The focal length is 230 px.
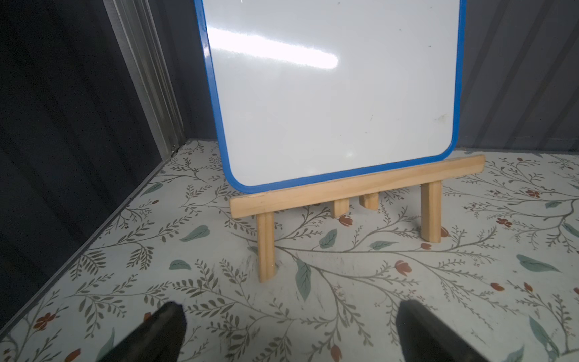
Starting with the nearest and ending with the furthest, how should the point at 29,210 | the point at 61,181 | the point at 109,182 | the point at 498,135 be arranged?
1. the point at 29,210
2. the point at 61,181
3. the point at 109,182
4. the point at 498,135

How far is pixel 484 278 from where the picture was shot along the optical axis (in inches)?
8.31

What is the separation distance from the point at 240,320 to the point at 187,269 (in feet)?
0.250

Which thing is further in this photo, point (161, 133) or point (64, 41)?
point (161, 133)

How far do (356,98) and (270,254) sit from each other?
0.148 meters

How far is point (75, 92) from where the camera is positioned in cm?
29.8

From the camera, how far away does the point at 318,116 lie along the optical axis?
18.9 centimetres

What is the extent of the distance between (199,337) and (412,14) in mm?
296

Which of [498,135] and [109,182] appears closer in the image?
[109,182]

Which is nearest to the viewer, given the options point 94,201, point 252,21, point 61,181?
point 252,21

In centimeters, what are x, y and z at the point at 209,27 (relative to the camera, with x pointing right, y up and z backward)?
(-5.9, 10.6, -16.7)

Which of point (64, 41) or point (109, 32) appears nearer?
point (64, 41)

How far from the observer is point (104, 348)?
6.69 inches

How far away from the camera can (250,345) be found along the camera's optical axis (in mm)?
170

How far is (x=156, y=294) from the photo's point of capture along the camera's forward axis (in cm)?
20.3

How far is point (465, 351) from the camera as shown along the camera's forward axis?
0.065m

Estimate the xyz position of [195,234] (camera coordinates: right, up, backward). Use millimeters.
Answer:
(-107, -57, -255)

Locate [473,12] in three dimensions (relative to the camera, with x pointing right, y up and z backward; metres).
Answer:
(0.270, 0.231, -0.335)

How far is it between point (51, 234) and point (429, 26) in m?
0.442

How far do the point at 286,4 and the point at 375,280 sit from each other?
0.758 feet

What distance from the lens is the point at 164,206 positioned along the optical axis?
0.292 meters

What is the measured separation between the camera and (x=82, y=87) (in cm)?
30.6

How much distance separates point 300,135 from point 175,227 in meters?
0.183
